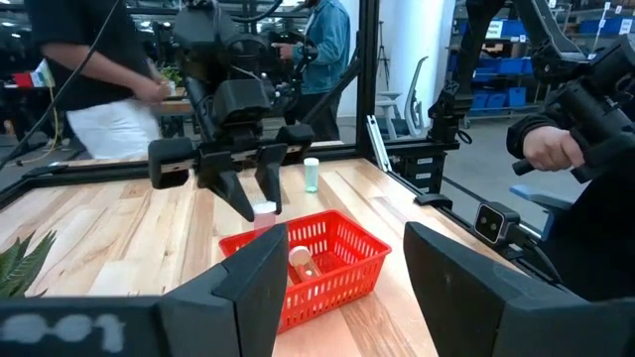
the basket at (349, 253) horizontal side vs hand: right
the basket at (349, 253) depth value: 0.389 m
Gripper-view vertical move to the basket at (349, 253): down
